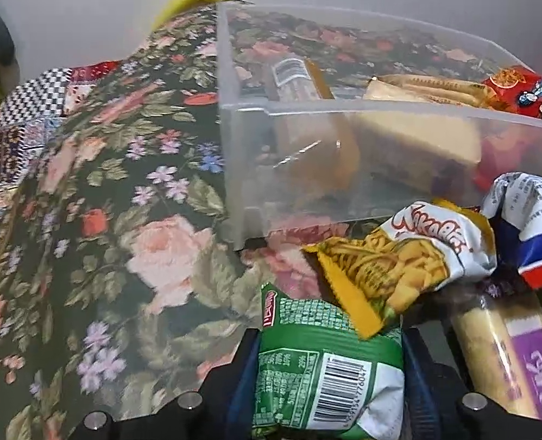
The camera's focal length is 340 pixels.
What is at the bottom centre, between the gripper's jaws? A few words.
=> A green packet with a barcode
Compute the norm of the vector from the floral cloth @ (117, 238) to the green snack packet @ (328, 374). Measure in mm. Roughly is fine. Digits only.
=> 123
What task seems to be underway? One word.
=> Sorting
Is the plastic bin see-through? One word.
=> Yes
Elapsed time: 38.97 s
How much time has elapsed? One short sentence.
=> The elapsed time is 38.97 s.
Which one is less deep in the scene, the floral cloth @ (117, 238) or the spot @ (404, 266)?
=> spot @ (404, 266)
